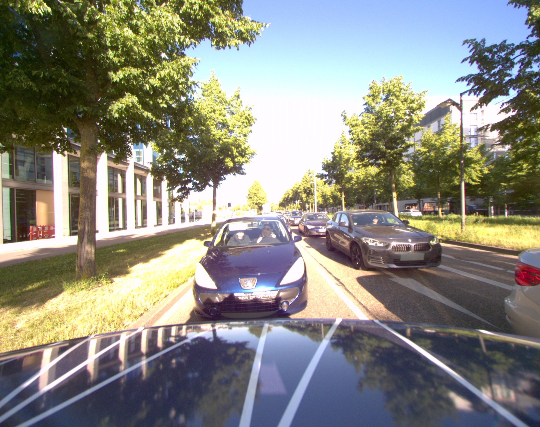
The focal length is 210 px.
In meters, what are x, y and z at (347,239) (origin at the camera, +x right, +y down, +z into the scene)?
(2.12, 0.71, 5.79)

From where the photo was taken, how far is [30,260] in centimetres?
808

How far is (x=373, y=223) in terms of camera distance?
668cm

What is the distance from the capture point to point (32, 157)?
513 centimetres

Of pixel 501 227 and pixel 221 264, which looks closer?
pixel 221 264

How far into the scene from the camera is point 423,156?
82.8 feet

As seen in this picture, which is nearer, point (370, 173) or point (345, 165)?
point (345, 165)

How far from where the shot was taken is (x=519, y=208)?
4294 cm

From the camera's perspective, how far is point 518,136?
23.1 ft

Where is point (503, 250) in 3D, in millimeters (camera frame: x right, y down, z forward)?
(7531, 1206, 6879)

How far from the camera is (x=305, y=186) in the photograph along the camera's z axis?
138 feet

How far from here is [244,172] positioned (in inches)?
674

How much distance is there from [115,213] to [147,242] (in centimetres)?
1371

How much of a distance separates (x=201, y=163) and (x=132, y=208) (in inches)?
608

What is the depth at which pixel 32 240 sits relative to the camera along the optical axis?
14144 millimetres

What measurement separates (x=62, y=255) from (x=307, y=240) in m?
11.5

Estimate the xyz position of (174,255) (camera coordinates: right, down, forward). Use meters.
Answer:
(-3.75, 1.62, 8.22)

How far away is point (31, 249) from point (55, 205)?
7.63 m

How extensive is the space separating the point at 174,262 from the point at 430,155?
27.7 meters

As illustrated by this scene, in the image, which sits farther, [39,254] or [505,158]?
[505,158]

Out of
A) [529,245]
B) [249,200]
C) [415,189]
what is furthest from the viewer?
[249,200]

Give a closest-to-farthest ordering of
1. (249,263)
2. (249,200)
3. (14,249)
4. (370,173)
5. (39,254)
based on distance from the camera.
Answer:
(249,263) < (39,254) < (14,249) < (370,173) < (249,200)

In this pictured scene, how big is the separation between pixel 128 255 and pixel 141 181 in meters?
25.2
